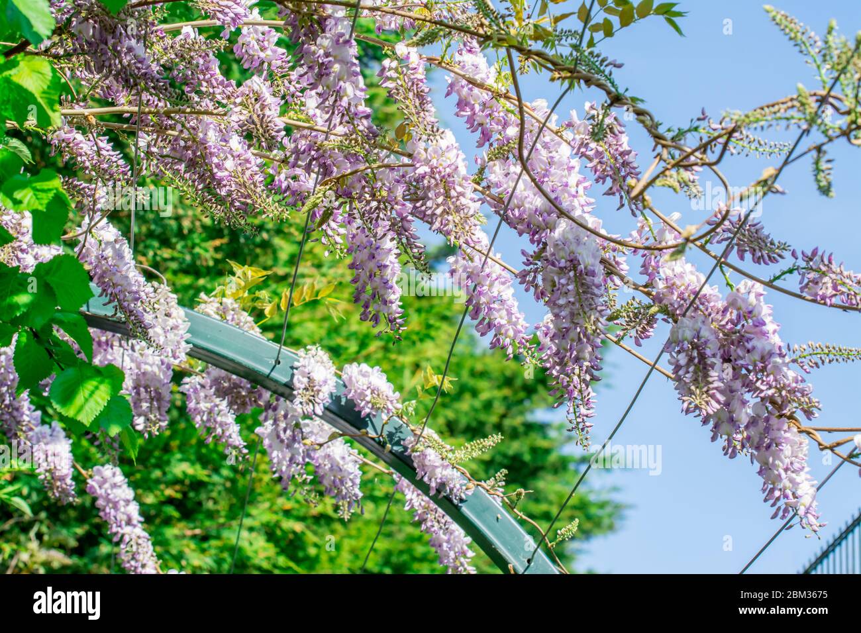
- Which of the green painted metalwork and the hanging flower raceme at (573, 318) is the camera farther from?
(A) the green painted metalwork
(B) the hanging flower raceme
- A
